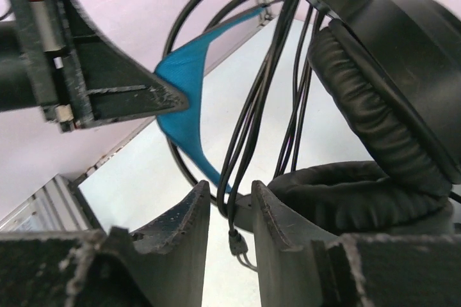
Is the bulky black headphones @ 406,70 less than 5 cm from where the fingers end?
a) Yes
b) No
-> b) No
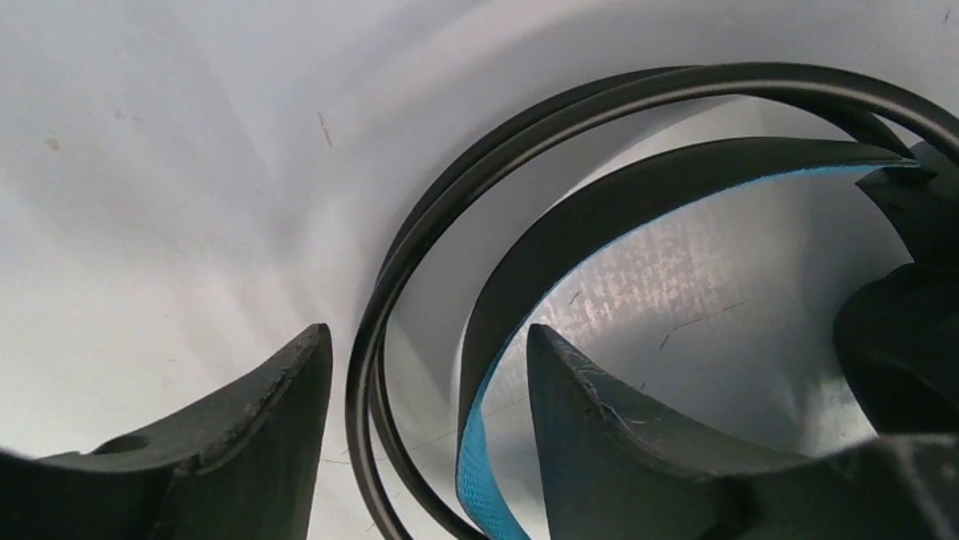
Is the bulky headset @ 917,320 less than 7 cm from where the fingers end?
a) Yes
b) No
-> b) No
